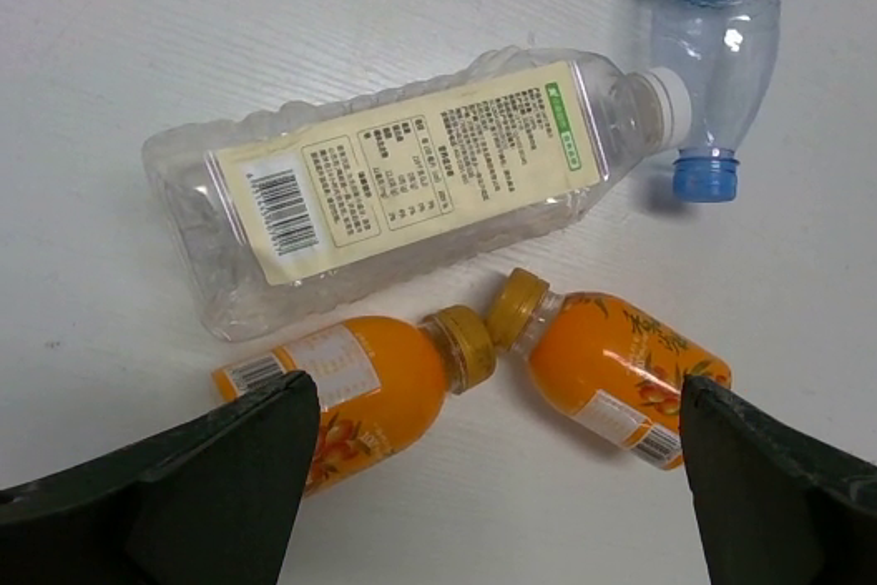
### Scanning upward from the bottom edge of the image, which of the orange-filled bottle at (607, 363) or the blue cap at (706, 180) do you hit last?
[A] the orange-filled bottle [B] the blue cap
[B]

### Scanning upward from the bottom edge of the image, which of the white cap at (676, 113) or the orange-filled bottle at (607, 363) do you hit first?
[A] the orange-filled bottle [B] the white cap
[A]

